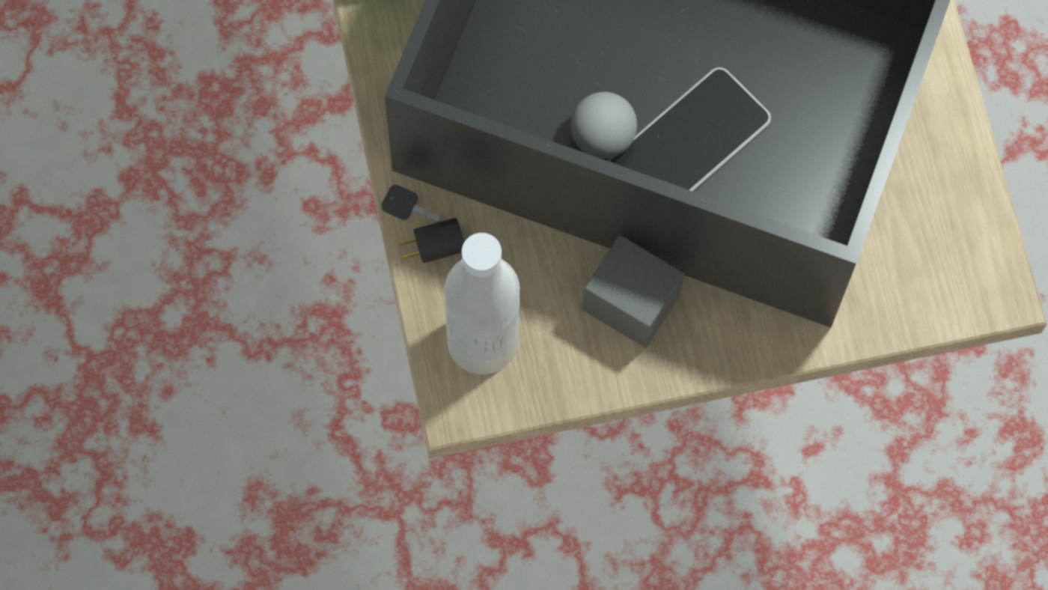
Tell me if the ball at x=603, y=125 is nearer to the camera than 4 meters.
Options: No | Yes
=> Yes
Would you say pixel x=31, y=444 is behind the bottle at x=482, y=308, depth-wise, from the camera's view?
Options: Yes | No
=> Yes
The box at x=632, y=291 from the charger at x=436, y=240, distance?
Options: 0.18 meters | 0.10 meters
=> 0.18 meters
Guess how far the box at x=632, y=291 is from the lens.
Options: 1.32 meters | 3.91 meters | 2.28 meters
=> 2.28 meters
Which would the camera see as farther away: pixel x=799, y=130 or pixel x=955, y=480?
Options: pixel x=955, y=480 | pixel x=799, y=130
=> pixel x=955, y=480
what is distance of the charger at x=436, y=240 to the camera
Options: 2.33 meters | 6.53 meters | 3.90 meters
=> 2.33 meters
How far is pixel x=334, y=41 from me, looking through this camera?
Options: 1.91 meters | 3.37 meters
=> 3.37 meters
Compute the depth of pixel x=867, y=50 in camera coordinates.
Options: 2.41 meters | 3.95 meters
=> 2.41 meters
